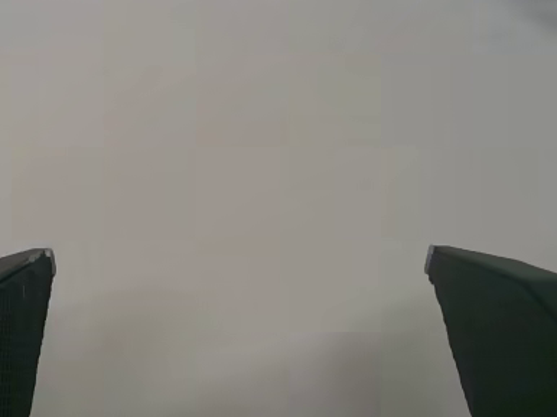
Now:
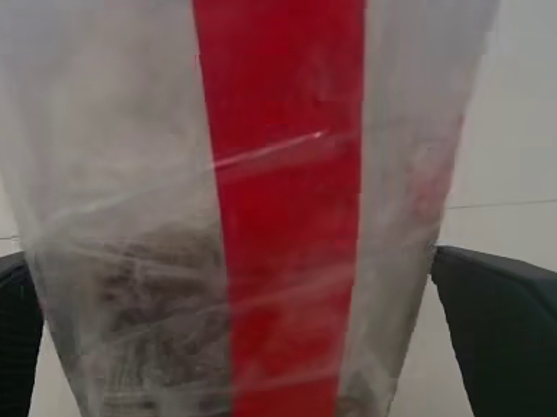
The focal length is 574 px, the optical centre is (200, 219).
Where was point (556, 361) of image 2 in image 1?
on the gripper
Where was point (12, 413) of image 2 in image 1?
on the gripper
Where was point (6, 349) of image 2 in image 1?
on the gripper
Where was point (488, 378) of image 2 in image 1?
on the gripper
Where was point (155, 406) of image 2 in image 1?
out of view
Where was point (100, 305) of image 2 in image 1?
out of view
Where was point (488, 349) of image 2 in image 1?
on the gripper
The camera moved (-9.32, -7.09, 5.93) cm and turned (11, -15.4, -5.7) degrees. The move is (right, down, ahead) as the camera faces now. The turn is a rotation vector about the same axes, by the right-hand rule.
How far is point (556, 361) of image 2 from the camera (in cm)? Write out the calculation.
Same point in image 1: it moves with the camera, so can't triangulate
Estimated depth ≈ 6.6 cm
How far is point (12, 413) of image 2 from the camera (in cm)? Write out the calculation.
Same point in image 1: it moves with the camera, so can't triangulate
Estimated depth ≈ 7.5 cm
